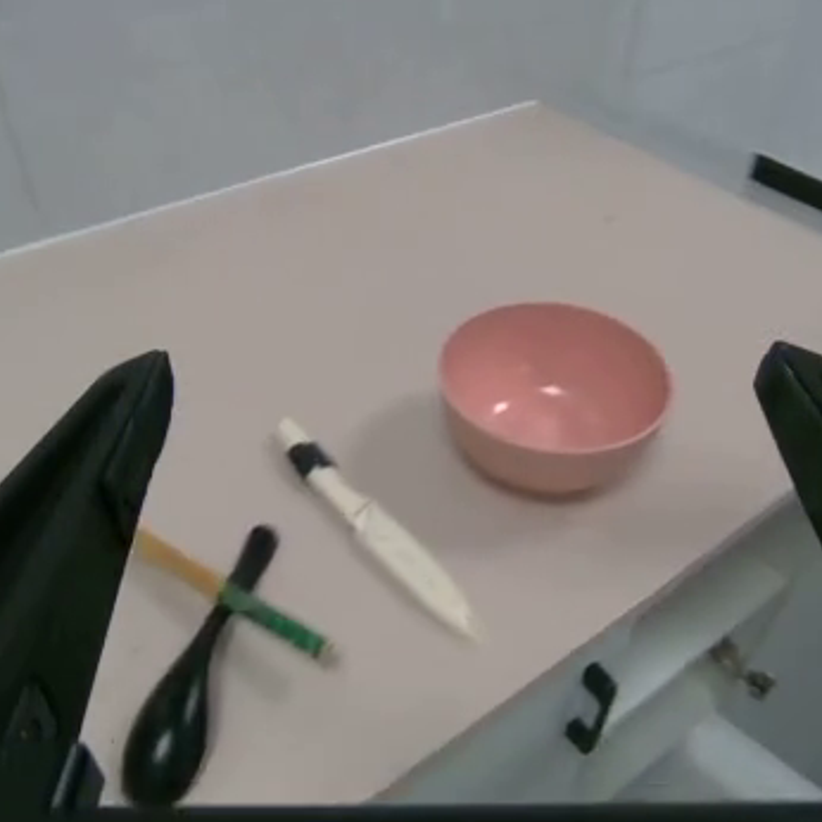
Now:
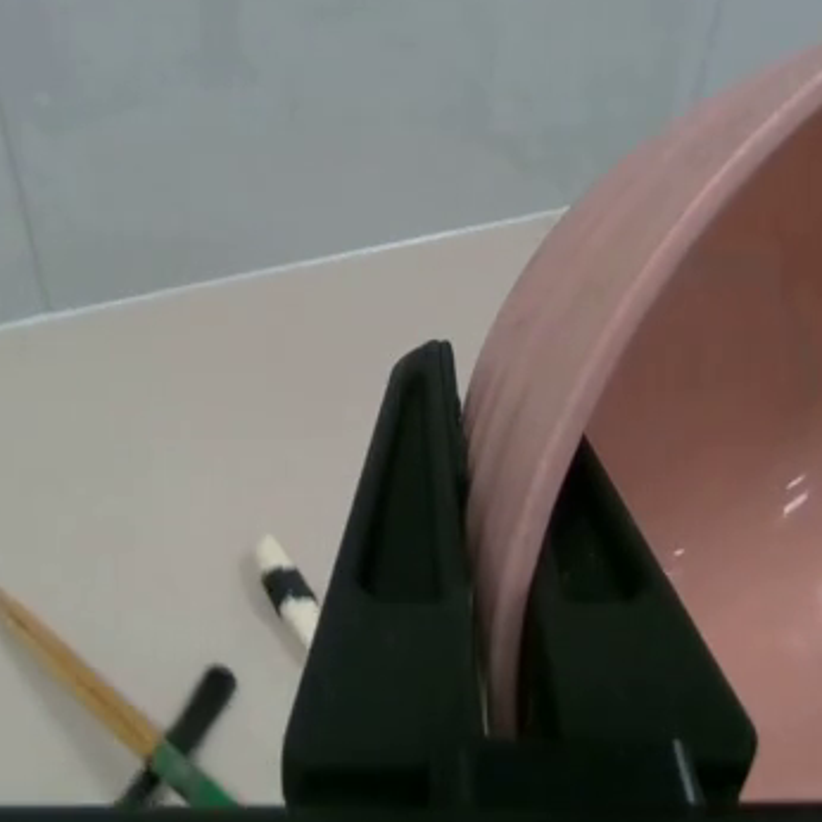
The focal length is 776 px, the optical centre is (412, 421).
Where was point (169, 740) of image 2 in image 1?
[233, 581]
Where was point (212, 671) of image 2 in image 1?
[257, 530]
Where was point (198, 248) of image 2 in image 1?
[182, 159]
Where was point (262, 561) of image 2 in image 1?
[285, 440]
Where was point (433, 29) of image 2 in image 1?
out of view
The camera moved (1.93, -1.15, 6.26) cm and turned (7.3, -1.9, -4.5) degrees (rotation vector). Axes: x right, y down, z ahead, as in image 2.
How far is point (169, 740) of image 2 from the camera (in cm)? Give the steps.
Same point in image 1: (233, 581)
Lens distortion: small
With the camera's turn undone = (233, 581) rotated by (-7.3, 1.9, 4.5) degrees = (238, 672)
Shift in x = 238 - 169 = 69 px
Pixels from centre = 238 - 412 = -174 px
Depth = (focal length * move right - pixels from centre * move ahead) / shift = (776 * 1.93 - (-174) * 6.26) / 69 = (1497.68 - (-1089.24)) / 69 = 2586.92 / 69 = 37.5 cm
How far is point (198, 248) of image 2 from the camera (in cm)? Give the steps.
Same point in image 1: (182, 159)
Lens distortion: small
With the camera's turn undone = (182, 159) rotated by (-7.3, 1.9, 4.5) degrees = (234, 252)
Shift in x = 234 - 198 = 36 px
Pixels from centre = 234 - 412 = -178 px
Depth = (focal length * move right - pixels from centre * move ahead) / shift = (776 * 1.93 - (-178) * 6.26) / 36 = (1497.68 - (-1114.28)) / 36 = 2611.96 / 36 = 72.6 cm
